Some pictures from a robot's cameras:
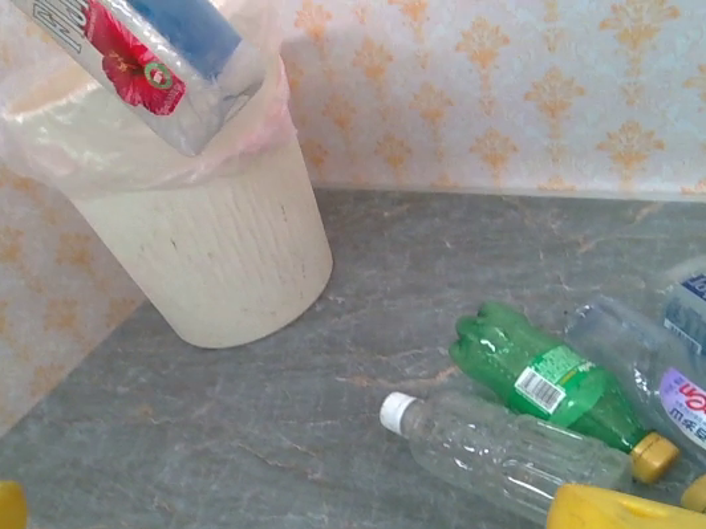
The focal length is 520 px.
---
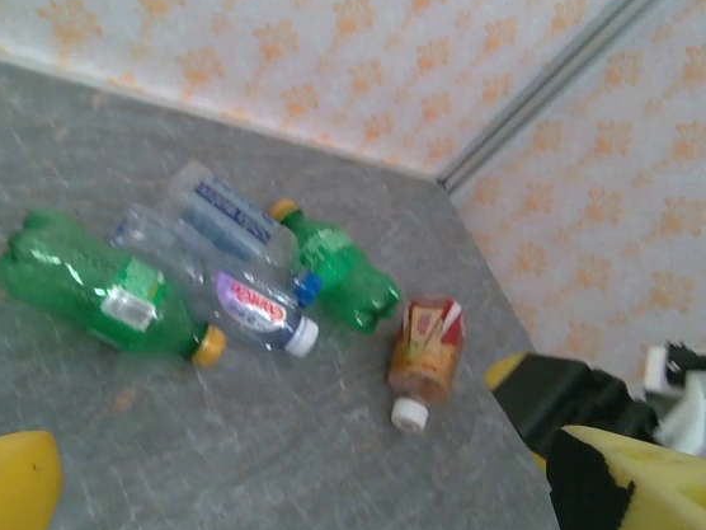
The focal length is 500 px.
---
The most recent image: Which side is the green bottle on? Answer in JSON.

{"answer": "left"}

